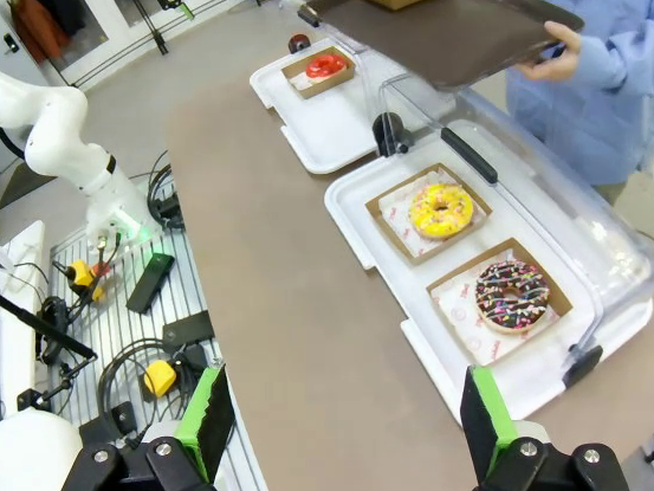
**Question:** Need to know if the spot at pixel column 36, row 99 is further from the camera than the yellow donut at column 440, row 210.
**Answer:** Yes.

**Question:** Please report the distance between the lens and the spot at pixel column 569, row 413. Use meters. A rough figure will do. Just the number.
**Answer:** 0.42

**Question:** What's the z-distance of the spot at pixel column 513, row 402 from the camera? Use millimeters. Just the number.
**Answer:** 435

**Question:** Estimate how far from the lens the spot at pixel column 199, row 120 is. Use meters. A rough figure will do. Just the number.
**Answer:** 0.99

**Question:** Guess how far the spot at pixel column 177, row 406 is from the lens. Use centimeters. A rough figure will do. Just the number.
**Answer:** 73

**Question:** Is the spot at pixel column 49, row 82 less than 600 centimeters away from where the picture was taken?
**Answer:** Yes.

